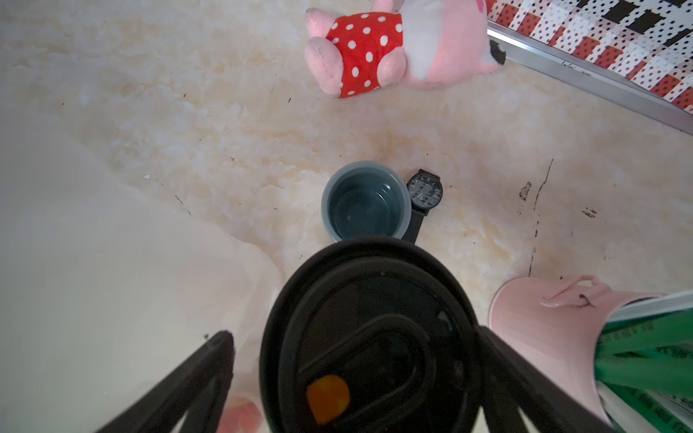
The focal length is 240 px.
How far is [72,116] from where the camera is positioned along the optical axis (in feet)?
0.964

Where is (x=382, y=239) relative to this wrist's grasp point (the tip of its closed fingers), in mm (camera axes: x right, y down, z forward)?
(14, -40, 8)

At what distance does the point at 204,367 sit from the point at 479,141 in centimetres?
32.2

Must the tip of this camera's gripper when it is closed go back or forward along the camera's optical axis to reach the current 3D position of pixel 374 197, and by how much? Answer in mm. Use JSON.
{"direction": "forward", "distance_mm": 162}

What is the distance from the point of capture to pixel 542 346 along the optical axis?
18.8cm

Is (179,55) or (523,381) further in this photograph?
(179,55)

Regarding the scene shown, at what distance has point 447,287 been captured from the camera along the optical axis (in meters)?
0.098

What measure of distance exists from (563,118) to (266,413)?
1.317 ft

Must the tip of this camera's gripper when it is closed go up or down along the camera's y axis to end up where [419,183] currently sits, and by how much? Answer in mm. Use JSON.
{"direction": "up", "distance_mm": 82}

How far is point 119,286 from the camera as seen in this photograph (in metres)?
0.266

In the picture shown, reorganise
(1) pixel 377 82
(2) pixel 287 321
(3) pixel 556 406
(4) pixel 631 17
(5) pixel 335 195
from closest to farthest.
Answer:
(3) pixel 556 406 → (2) pixel 287 321 → (5) pixel 335 195 → (1) pixel 377 82 → (4) pixel 631 17

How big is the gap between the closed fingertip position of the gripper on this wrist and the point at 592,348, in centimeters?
16.4

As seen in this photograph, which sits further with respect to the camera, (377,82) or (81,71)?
(81,71)

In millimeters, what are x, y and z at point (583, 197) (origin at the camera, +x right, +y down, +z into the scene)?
(274, -17, 283)

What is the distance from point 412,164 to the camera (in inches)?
11.32

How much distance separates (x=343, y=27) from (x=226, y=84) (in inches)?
6.27

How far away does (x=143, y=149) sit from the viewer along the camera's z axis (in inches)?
11.34

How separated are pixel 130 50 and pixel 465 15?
39.5cm

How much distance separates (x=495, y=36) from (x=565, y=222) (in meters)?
0.252

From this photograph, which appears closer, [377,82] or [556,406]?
[556,406]

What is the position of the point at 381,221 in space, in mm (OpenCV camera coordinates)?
(36, 9, 267)

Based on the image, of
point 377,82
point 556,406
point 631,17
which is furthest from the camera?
point 631,17

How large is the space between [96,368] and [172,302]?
0.095 m

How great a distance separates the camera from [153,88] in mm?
300

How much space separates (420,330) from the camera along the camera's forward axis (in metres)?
0.090

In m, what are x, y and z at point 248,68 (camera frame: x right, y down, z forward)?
(-0.126, -0.169, 0.305)

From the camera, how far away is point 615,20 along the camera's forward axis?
29.4cm
